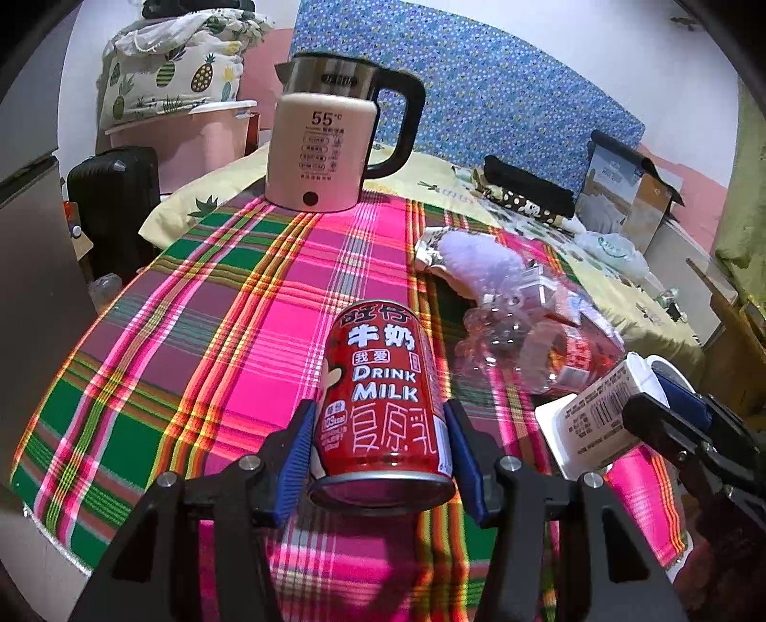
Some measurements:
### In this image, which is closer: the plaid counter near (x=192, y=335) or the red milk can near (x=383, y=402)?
The red milk can

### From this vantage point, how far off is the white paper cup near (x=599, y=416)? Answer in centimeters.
Approx. 11.0 cm

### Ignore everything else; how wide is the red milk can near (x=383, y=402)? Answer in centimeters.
Approx. 4.3 cm

